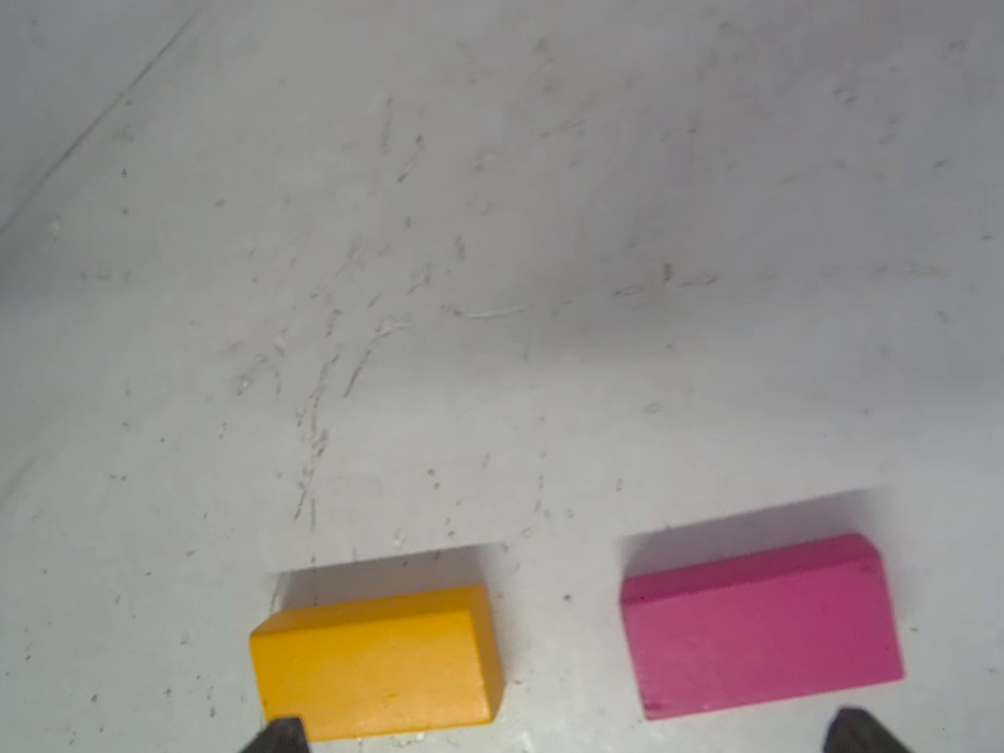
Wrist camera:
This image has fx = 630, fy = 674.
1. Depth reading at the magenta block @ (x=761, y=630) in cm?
Depth: 14.5 centimetres.
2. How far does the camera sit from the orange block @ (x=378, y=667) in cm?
Somewhere near 15.8 centimetres.
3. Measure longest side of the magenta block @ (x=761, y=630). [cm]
Looks like 6.0 centimetres.
